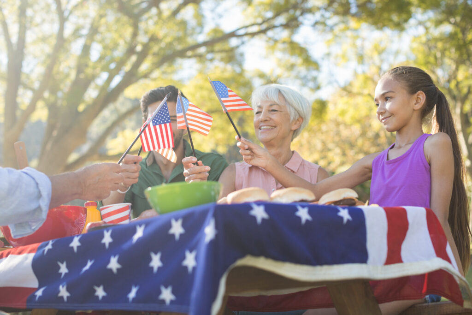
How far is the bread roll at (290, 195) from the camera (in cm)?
166.6
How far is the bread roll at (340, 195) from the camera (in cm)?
177.0
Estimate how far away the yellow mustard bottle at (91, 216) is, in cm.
227.3
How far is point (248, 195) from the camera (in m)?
1.634
